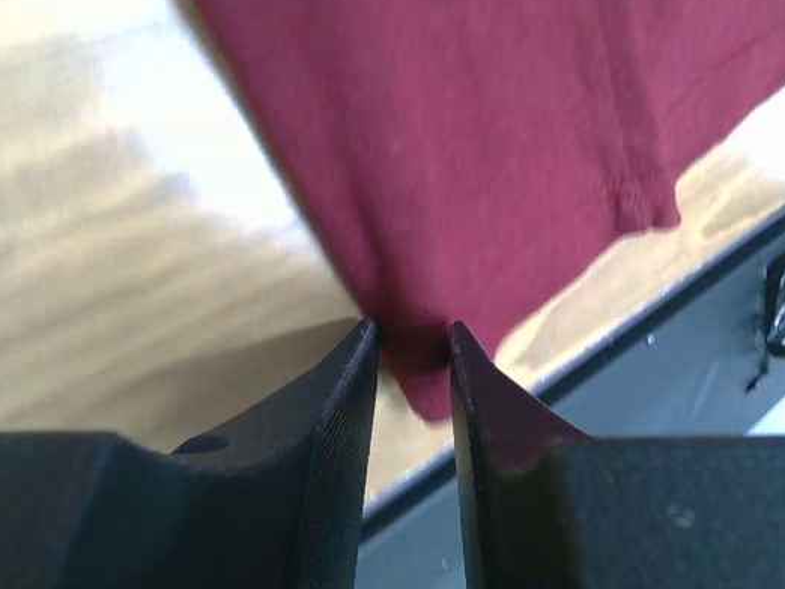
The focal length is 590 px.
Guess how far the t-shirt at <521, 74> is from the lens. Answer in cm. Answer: 15.6 cm
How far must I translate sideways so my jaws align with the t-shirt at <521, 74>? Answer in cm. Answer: right: 2.9 cm
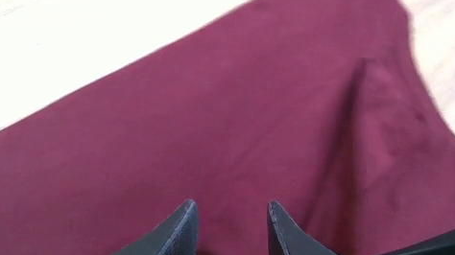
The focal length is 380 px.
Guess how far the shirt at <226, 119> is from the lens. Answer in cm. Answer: 23.5 cm
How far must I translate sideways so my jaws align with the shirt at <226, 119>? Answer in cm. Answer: left: 0.6 cm
